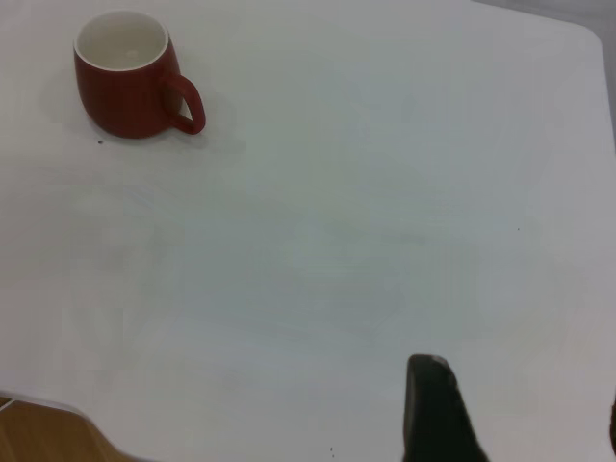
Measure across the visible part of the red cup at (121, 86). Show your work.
Actual size ≈ 9.8 cm
Opposite edges: (84, 105), (176, 60)
Apparent size = √((176 − 84)² + (105 − 60)²) = 102 px
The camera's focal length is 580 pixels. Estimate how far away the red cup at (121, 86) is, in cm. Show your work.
Distance = focal length × actual size ÷ apparent size = 580 × 9.8 ÷ 102 = 55.7 cm
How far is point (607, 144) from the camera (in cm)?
63.4
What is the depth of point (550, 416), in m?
0.479
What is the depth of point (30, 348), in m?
0.469
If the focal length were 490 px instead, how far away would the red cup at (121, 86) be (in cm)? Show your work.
Distance = focal length × actual size ÷ apparent size = 490 × 9.8 ÷ 102 = 47.1 cm
